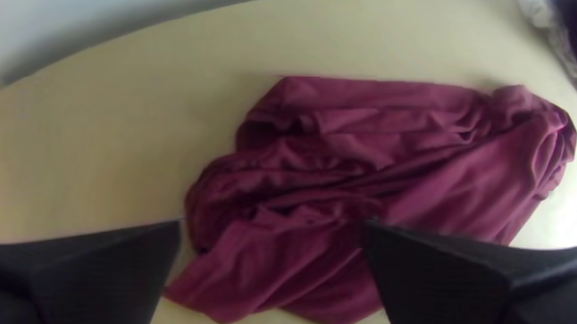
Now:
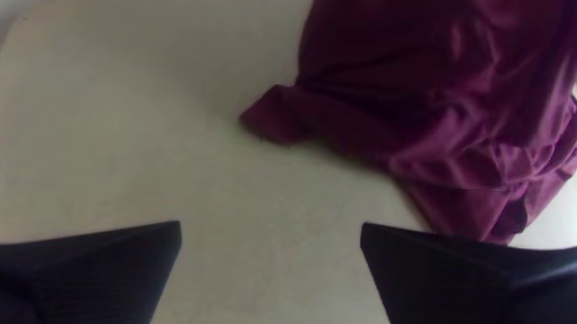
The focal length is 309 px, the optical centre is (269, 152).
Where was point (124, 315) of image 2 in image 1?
on the gripper
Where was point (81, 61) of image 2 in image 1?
[54, 163]
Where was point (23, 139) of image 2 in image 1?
hidden
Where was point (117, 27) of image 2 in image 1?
[77, 118]
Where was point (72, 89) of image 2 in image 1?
[55, 197]
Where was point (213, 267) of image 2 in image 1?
out of view
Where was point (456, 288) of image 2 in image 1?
on the gripper
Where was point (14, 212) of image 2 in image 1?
hidden
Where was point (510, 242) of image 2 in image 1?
hidden
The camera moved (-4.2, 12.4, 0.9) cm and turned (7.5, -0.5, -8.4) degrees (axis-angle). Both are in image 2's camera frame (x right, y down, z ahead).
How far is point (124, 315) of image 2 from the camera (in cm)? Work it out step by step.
Match in image 1: it moves with the camera, so can't triangulate
Depth ≈ 6.8 cm
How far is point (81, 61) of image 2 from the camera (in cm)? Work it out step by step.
Match in image 1: (54, 163)
Lens distortion: too large to triangulate
Depth ≈ 30.4 cm
